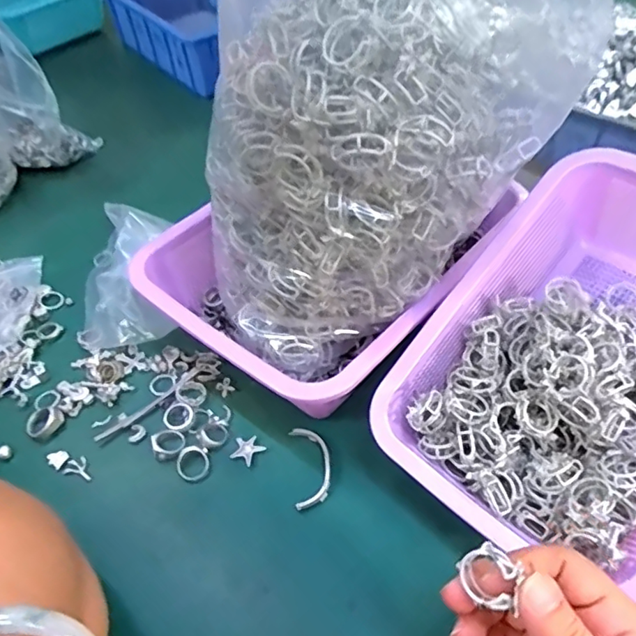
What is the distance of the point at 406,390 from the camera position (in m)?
0.367

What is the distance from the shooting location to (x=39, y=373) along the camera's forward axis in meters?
0.467

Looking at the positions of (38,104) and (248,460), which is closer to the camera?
(248,460)

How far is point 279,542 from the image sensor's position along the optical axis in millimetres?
360

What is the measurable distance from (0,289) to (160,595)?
0.337 metres

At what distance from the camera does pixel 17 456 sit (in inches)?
16.31

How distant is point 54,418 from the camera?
1.414 ft

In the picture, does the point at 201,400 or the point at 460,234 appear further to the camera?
the point at 201,400

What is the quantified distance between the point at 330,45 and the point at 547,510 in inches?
11.21

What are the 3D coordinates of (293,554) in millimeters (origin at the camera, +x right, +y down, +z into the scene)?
(-16, 160, 353)

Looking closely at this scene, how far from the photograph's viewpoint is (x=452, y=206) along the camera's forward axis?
345 millimetres

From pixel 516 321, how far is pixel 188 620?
29.2 cm

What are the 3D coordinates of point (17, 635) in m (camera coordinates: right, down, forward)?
(-0.091, 0.096, 0.160)

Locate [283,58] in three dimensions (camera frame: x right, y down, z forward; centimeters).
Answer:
(-1.7, -13.2, 29.2)

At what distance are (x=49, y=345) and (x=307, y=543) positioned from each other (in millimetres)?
297

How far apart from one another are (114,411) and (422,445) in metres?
0.249

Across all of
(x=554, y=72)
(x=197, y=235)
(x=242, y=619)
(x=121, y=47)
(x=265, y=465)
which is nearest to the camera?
(x=242, y=619)

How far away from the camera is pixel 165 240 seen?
0.461 metres

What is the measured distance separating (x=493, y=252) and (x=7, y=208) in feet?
1.773

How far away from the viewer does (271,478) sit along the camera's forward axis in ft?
1.288

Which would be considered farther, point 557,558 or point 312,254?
point 312,254

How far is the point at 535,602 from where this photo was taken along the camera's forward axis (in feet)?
0.682

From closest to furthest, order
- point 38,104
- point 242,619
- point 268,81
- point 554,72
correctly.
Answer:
point 268,81, point 242,619, point 38,104, point 554,72
